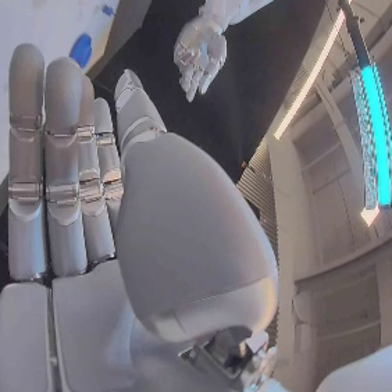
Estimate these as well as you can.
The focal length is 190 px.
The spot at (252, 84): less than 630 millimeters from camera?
Nope
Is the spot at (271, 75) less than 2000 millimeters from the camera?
Yep
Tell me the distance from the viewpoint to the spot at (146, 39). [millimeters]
715 millimeters
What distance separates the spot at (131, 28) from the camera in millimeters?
524 millimeters
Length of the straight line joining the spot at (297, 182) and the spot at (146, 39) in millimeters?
2333 millimeters
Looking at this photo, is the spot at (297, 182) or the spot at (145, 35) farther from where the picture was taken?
The spot at (297, 182)
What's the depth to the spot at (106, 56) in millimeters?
410 millimeters
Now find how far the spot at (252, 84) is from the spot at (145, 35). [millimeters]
605 millimeters
